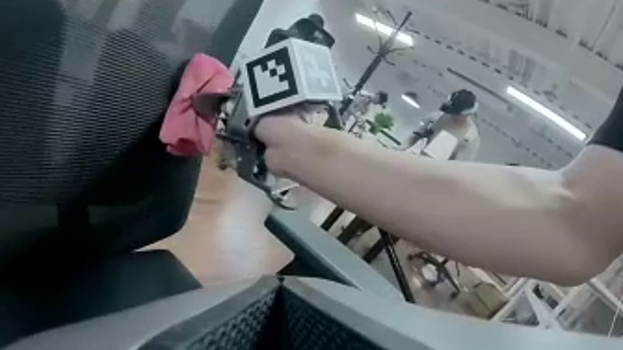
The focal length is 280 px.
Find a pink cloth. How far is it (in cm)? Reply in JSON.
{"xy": [194, 103], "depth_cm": 36.9}
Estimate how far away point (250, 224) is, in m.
1.683
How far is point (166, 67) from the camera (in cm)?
35.6
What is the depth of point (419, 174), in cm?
23.3
